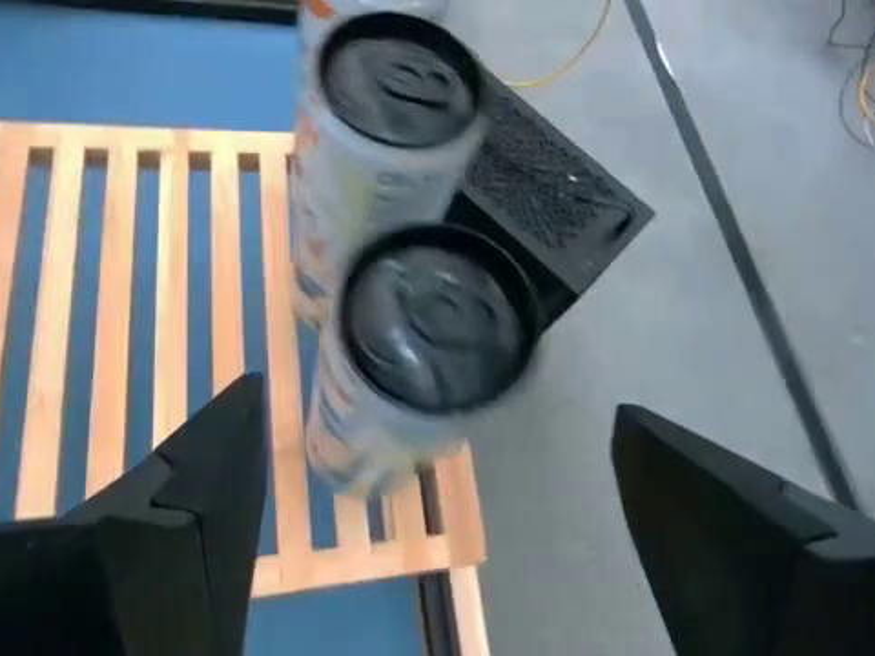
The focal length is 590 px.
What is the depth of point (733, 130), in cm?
193.2
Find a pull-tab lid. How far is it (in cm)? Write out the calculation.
Position in the image: (400, 71)
Opposite edges: (321, 80), (480, 80)
Size in pixels = 480 - 321 = 159 px
Real size ≈ 4.7 cm
Distance from the camera = focal length · real size / size in pixels = 590 · 4.7 / 159 = 17.4 cm
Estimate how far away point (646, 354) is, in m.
1.444
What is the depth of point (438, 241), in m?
0.152
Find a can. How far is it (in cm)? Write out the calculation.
Position in the image: (432, 328)
Opposite edges: (327, 327), (500, 402)
Size in pixels = √((500 - 327)² + (402 - 327)²) = 189 px
Real size ≈ 4.6 cm
Distance from the camera = focal length · real size / size in pixels = 590 · 4.6 / 189 = 14.4 cm
